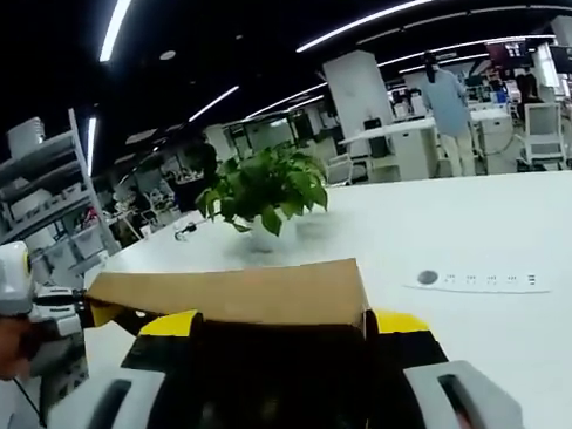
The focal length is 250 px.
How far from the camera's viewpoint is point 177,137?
531.8 centimetres

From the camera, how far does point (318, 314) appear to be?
0.323ft

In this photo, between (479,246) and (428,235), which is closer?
(479,246)

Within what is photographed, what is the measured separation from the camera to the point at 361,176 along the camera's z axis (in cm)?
354.0

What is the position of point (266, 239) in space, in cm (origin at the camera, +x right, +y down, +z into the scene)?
(-5.6, 7.3, 71.1)

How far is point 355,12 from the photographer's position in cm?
269.8

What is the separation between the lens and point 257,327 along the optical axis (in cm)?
10.8

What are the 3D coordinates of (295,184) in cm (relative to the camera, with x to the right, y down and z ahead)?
(2.5, -7.6, 62.6)

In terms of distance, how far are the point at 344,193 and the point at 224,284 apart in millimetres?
954

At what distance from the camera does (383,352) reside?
0.074 meters

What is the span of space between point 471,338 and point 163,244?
1.293 meters

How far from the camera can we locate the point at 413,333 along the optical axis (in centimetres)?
8.2

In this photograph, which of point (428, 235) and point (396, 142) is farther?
point (396, 142)

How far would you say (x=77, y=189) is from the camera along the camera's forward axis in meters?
2.447

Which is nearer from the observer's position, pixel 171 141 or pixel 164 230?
pixel 164 230

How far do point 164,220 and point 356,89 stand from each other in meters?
4.881

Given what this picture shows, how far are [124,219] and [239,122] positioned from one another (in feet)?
11.198

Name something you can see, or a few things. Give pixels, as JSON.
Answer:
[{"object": "white tabletop", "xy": [516, 327]}]
